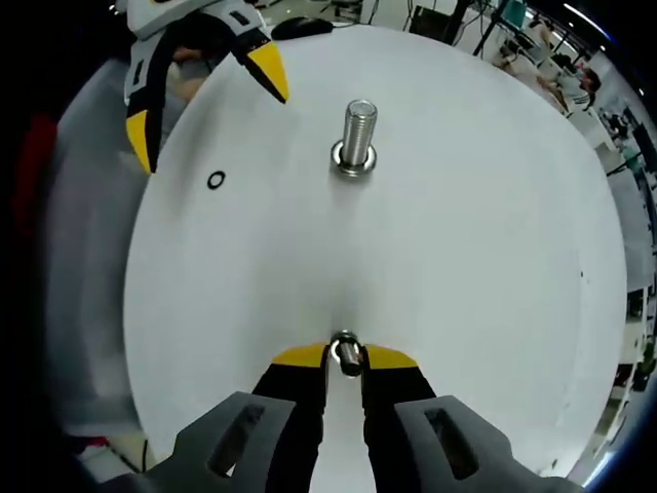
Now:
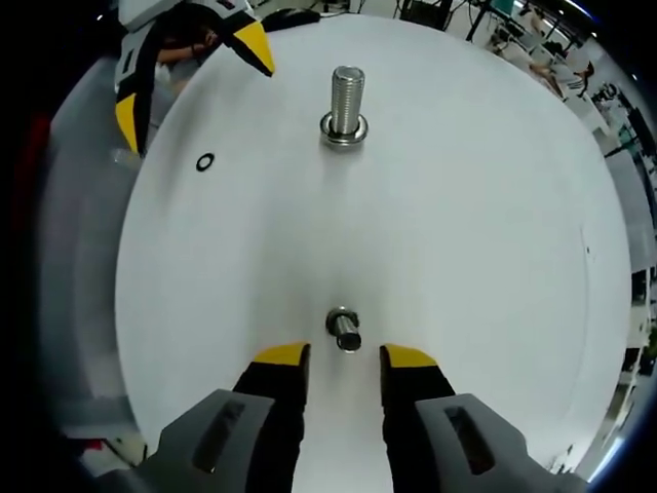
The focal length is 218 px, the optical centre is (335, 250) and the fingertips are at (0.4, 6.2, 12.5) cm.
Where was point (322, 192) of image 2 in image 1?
[331, 217]
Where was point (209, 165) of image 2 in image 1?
[220, 184]
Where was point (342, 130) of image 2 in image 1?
[352, 162]
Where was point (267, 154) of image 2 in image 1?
[279, 177]
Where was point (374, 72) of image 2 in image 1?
[381, 92]
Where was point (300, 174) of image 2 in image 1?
[311, 199]
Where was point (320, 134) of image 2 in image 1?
[331, 161]
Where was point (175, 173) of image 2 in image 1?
[185, 188]
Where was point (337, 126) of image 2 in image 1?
[347, 157]
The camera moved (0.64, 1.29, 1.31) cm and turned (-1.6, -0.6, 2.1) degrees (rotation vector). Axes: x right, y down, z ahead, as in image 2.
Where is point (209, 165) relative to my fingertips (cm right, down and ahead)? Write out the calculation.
Same point in image 1: (220, 184)
Lens distortion: too large to triangulate
Depth ≈ 15.3 cm
Right of the camera ≈ -10.8 cm
Down from the camera ≈ -7.3 cm
Offset = (right, down, depth) - fingertips = (-10.8, -7.3, 15.3) - (0.4, 6.2, 12.5) = (-11.2, -13.5, 2.8) cm
Would closing now pinch that exact spot? no
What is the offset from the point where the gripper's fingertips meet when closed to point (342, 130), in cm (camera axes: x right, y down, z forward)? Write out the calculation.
Same point in image 1: (352, 162)
Lens distortion: too large to triangulate
Depth ≈ 13.9 cm
Right of the camera ≈ 0.5 cm
Down from the camera ≈ -8.6 cm
Offset = (right, down, depth) - fingertips = (0.5, -8.6, 13.9) - (0.4, 6.2, 12.5) = (0.1, -14.8, 1.4) cm
Would closing now pinch that exact spot? no
